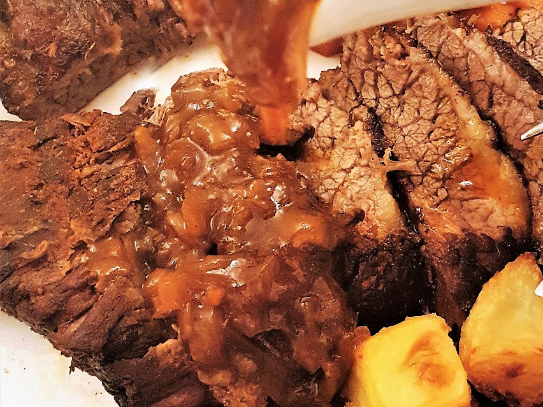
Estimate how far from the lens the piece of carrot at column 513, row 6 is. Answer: 0.354 m
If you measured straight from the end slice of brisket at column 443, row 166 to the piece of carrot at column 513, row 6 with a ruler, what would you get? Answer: 0.062 m
